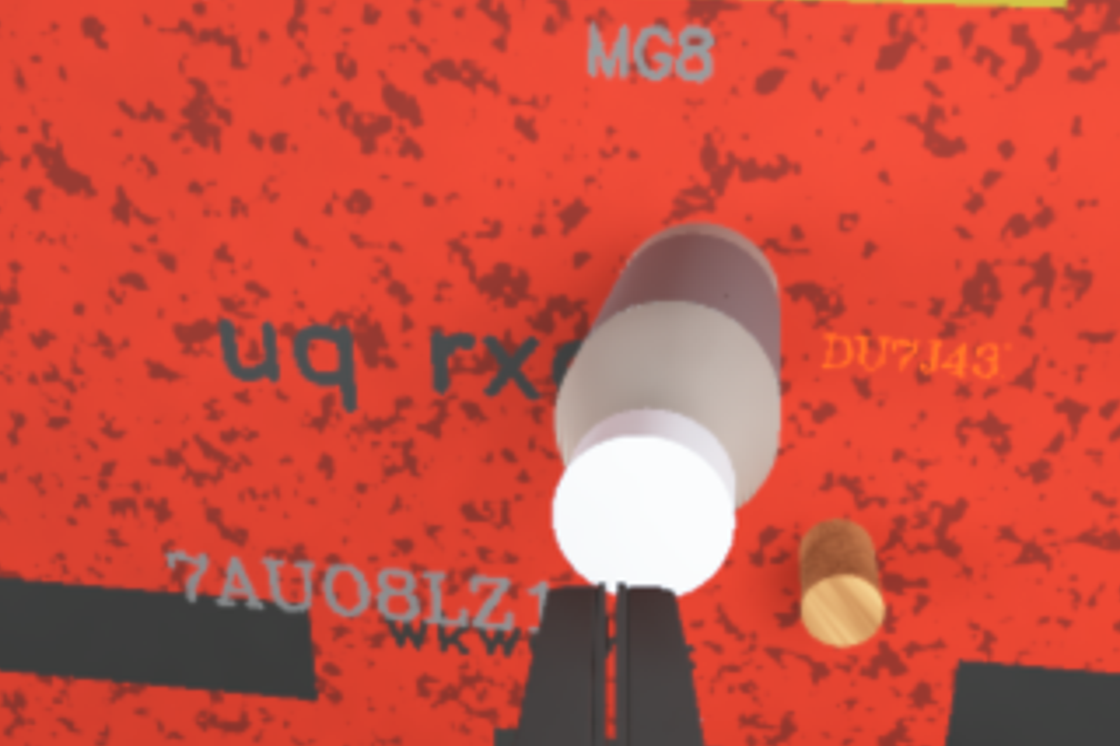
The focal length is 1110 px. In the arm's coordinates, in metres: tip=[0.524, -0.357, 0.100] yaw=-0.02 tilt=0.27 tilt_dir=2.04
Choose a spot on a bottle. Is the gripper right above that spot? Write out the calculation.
Bottle: pixel (670, 411)
Going straight down, the gripper lands at: (647, 477)
Error right in the image ≈ 0.002 m
Error up in the image ≈ 0.005 m
Image right, in the arm's axes = (cos(yaw), sin(yaw)) = (cos(-0.02), sin(-0.02)) = (1.000, -0.020)
Image up, in the arm's axes = (-sin(yaw), cos(yaw)) = (0.020, 1.000)
Move = error right × image right + error up × image up = 0.002 × (1.000, -0.020) + 0.005 × (0.020, 1.000) = (0.002, 0.005) m
New position = tip + move = (0.524, -0.357) + (0.002, 0.005) = (0.526, -0.352) m
Distance to move = √(0.002² + 0.005²) = 0.005 m
Lined up (within 0.02 m)? 0.005 < 0.02, so yes
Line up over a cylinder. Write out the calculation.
Cylinder: pixel (838, 583)
Going straight down, the gripper lands at: (647, 477)
Error right in the image ≈ 0.041 m
Error up in the image ≈ -0.074 m
Image right, in the arm's axes = (cos(yaw), sin(yaw)) = (cos(-0.02), sin(-0.02)) = (1.000, -0.020)
Image up, in the arm's axes = (-sin(yaw), cos(yaw)) = (0.020, 1.000)
Move = error right × image right + error up × image up = 0.041 × (1.000, -0.020) + (-0.074) × (0.020, 1.000) = (0.040, -0.075) m
New position = tip + move = (0.524, -0.357) + (0.040, -0.075) = (0.564, -0.432) m
Distance to move = √(0.040² + (-0.075)²) = 0.085 m
Lined up to begin with (within 0.02 m)? 0.085 ≥ 0.02, so no
